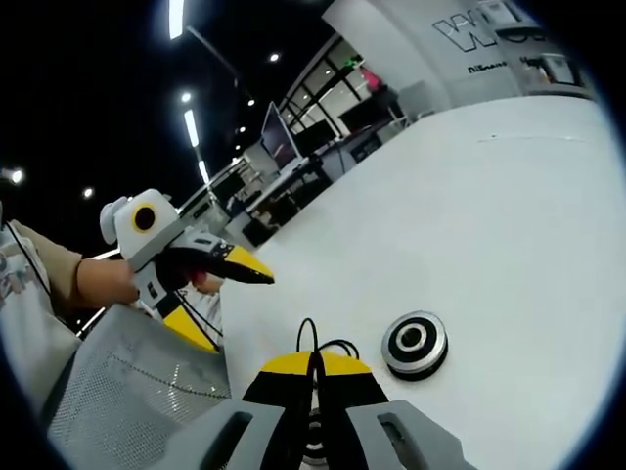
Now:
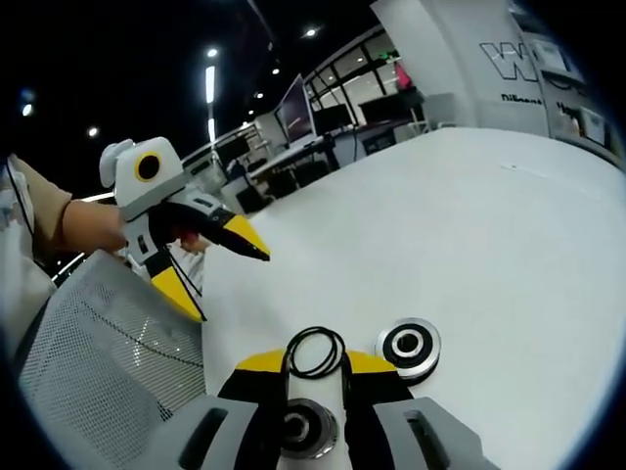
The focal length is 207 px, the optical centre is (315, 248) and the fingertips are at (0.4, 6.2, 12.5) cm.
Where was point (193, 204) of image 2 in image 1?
[194, 245]
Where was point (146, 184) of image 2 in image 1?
[146, 235]
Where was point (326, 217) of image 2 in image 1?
[324, 234]
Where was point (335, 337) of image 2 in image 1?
[347, 344]
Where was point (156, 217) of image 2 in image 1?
[162, 264]
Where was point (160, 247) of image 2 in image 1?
[170, 290]
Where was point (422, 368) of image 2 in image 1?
[428, 360]
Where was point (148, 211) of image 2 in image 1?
[153, 259]
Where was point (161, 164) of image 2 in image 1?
[156, 213]
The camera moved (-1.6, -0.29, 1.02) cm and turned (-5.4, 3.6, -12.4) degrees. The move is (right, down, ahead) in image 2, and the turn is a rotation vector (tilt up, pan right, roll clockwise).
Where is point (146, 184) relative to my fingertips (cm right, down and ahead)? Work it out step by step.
Match in image 1: (146, 235)
Lens distortion: too large to triangulate
Estimated depth ≈ 13.5 cm
Right of the camera ≈ -15.5 cm
Down from the camera ≈ -5.8 cm
From the fingertips = (right, down, depth) − fingertips = (-15.5, -5.8, 13.5) − (0.4, 6.2, 12.5) = (-15.9, -12.0, 1.0) cm
If I closed now, would that point be between the fingertips? no
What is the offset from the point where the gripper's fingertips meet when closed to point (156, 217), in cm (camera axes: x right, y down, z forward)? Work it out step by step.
Match in image 1: (162, 264)
Lens distortion: too large to triangulate
Estimated depth ≈ 16.3 cm
Right of the camera ≈ -16.2 cm
Down from the camera ≈ -3.1 cm
From the fingertips = (right, down, depth) − fingertips = (-16.2, -3.1, 16.3) − (0.4, 6.2, 12.5) = (-16.6, -9.3, 3.8) cm
If I closed now, would that point be between the fingertips? no
